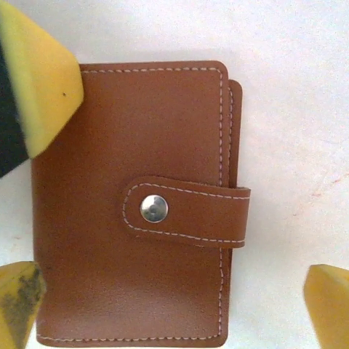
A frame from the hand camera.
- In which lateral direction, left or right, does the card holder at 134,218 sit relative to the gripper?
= left
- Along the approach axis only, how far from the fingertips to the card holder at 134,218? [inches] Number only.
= 0.6
